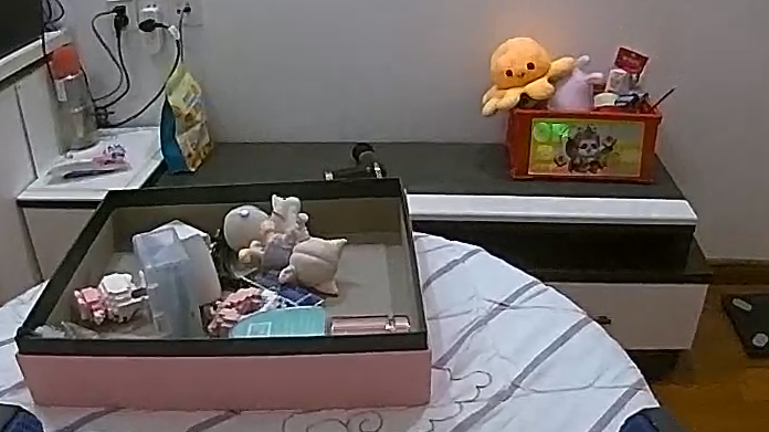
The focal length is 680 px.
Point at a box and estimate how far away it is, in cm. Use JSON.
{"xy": [606, 144], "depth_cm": 136.6}
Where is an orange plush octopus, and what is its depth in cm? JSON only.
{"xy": [526, 69], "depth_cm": 136.5}
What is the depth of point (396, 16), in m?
1.535
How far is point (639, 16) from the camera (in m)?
1.438
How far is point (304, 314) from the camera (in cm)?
47.3
